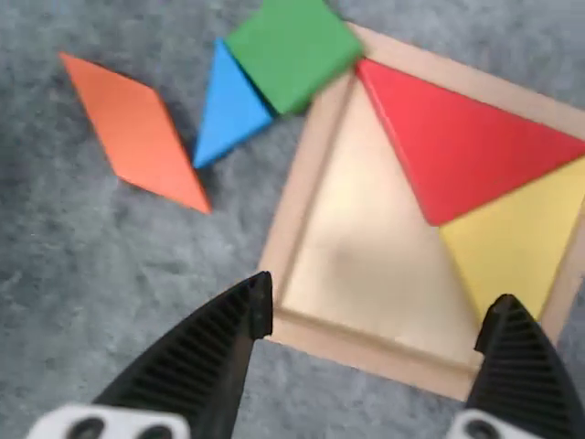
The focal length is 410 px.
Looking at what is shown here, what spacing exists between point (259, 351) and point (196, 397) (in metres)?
0.091

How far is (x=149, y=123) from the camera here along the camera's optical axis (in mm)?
150

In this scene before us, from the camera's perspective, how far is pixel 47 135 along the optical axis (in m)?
0.157

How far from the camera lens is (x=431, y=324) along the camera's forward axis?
6.68 inches

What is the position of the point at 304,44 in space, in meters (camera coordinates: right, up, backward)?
(0.001, 0.063, -0.148)

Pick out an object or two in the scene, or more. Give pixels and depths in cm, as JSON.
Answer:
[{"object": "large red triangle", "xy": [457, 151], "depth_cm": 15.6}, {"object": "square wooden tray", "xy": [302, 210], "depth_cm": 16.0}, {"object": "yellow triangle", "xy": [512, 248], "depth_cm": 16.6}]

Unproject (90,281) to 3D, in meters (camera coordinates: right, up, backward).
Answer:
(-0.084, -0.024, -0.163)

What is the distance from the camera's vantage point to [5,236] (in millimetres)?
159

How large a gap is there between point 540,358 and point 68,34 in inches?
7.22

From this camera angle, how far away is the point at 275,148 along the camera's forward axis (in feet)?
0.532

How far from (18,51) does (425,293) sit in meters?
0.183

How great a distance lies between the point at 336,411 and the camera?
173mm

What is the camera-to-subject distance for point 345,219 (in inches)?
6.47

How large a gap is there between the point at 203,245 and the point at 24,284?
71 millimetres

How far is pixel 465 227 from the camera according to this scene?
0.540ft
